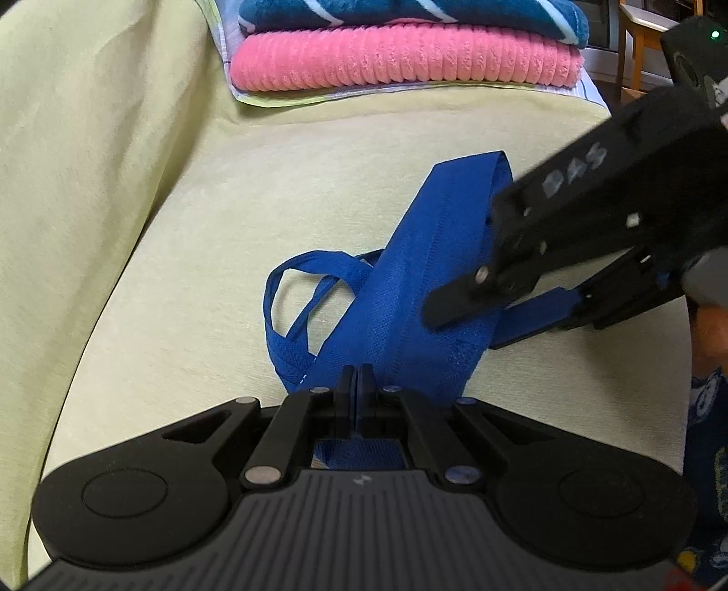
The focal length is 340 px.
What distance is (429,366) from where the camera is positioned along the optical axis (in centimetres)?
17.8

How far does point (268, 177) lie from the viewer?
0.390 meters

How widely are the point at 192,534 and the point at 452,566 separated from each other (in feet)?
0.138

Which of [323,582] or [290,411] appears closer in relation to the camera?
[323,582]

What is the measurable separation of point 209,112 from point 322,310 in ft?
1.795

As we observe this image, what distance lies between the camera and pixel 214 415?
0.085 metres

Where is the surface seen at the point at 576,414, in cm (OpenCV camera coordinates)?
(13.2, 7.0, 17.4)

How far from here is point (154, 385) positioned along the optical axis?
0.901ft

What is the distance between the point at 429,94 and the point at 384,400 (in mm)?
474

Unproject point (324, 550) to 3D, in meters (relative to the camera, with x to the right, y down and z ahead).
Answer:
(-0.006, 0.038, 0.041)

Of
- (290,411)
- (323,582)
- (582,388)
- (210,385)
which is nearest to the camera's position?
(323,582)

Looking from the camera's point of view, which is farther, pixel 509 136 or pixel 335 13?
pixel 335 13

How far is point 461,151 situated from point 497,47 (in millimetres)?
200

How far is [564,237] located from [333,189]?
0.269 meters

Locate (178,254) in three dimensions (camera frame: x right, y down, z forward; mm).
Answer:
(-228, -60, 367)

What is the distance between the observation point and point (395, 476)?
0.062 metres

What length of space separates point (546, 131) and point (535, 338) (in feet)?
0.844

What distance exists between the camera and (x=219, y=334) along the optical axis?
0.922 ft

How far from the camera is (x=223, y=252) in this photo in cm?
34.0

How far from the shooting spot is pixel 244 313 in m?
0.285

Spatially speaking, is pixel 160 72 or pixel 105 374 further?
pixel 160 72

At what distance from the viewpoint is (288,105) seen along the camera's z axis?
519mm

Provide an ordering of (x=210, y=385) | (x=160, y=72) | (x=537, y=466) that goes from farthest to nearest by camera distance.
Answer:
(x=160, y=72), (x=210, y=385), (x=537, y=466)
